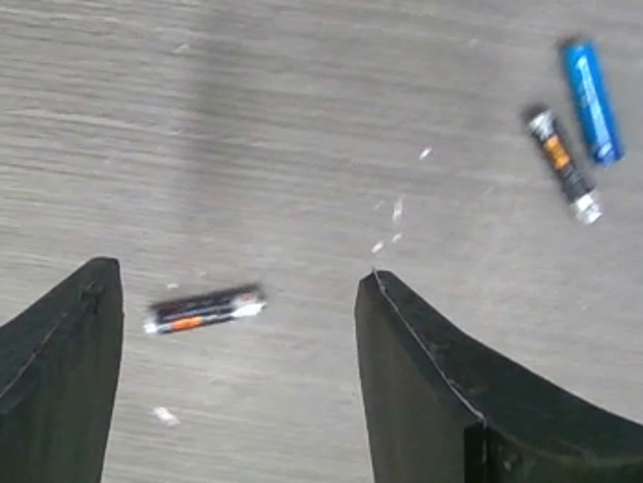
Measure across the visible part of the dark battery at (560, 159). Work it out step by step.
Real span ≈ 4.6 cm
Opposite edges: (532, 106), (593, 220)
Span in the image = √((593 - 532)² + (220 - 106)²) = 129 px
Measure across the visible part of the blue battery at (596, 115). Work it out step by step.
Real span ≈ 4.4 cm
Opposite edges: (575, 40), (609, 162)
Span in the image = √((609 - 575)² + (162 - 40)²) = 127 px
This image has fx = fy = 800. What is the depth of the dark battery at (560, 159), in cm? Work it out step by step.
Distance from the camera = focal length × real span / span in the image = 800 × 4.6 / 129 = 28.5 cm
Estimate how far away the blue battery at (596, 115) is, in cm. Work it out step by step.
Distance from the camera = focal length × real span / span in the image = 800 × 4.4 / 127 = 27.7 cm
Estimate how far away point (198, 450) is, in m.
0.30
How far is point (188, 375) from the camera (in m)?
0.30
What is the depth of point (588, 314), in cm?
29.0
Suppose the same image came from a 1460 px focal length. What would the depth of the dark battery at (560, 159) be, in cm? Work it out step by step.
Distance from the camera = focal length × real span / span in the image = 1460 × 4.6 / 129 = 52.1 cm
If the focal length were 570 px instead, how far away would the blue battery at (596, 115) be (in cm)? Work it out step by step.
Distance from the camera = focal length × real span / span in the image = 570 × 4.4 / 127 = 19.7 cm
